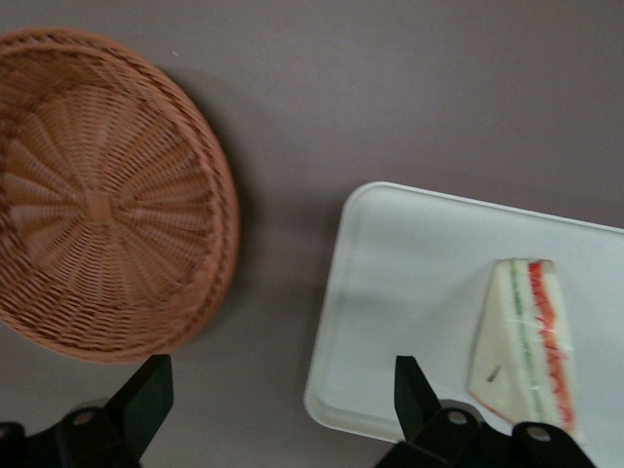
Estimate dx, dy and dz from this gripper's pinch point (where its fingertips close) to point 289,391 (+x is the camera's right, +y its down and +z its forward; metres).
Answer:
(-0.016, 0.113, 0.246)

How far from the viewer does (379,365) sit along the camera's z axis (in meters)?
0.389

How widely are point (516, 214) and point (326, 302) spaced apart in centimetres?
19.4

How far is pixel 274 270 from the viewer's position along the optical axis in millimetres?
376

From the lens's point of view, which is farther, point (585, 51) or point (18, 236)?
point (18, 236)

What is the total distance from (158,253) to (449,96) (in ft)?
1.001

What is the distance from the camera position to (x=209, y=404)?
42.6 centimetres

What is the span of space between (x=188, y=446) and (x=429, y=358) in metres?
0.300

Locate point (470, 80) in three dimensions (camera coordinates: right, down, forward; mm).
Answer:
(130, -133, 315)

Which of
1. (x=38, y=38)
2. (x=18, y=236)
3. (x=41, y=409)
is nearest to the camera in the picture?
(x=38, y=38)

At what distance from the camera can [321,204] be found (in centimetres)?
35.5

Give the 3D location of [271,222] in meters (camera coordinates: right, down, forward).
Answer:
(-0.042, -0.016, 0.364)

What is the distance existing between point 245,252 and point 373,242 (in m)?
0.126

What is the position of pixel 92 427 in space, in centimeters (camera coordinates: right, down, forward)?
(-5.9, 5.0, 9.9)

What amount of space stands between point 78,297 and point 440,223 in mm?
375

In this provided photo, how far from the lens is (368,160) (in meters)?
0.341

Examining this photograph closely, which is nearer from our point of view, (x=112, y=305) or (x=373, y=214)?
(x=373, y=214)

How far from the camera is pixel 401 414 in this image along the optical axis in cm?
13.5

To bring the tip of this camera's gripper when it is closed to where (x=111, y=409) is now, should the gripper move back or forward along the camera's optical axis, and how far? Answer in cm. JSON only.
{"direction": "back", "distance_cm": 5.1}

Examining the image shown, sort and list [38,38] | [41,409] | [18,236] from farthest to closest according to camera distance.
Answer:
[41,409] → [18,236] → [38,38]

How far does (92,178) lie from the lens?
1.177 ft

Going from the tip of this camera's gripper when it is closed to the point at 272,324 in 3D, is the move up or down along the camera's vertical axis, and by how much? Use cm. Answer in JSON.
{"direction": "down", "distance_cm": 3.6}

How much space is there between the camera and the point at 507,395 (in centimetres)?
31.6

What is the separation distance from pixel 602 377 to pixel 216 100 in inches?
17.71

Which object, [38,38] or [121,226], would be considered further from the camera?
[121,226]

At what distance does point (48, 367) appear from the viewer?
0.439 metres

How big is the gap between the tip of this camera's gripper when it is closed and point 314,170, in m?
0.218
